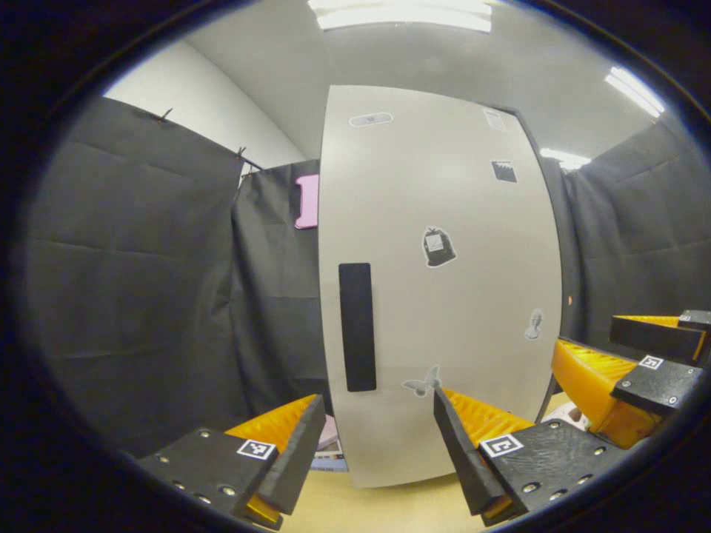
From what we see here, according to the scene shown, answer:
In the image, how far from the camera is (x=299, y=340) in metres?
0.948

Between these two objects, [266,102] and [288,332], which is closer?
[288,332]

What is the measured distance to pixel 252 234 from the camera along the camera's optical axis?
1.100 m

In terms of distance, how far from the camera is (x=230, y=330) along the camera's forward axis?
37.52 inches

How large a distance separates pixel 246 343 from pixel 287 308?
0.290 meters

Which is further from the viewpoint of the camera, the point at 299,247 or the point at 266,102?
the point at 266,102

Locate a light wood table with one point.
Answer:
[371,511]

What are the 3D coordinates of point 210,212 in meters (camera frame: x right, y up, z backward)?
(-0.716, 0.303, -0.986)

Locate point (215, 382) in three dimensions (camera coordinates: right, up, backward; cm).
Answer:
(-63.0, -57.2, -79.6)

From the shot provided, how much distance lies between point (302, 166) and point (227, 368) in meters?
1.235

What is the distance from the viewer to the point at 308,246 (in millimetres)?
1088

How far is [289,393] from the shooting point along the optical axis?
0.909 m

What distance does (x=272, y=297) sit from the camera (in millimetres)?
1007

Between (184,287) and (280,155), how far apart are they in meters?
2.217

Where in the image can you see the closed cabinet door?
[446,296]

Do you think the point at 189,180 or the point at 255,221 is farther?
the point at 255,221

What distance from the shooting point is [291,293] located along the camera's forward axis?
100.8 cm

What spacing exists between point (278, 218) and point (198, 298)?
1.932ft

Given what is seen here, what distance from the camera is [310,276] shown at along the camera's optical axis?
1036 mm
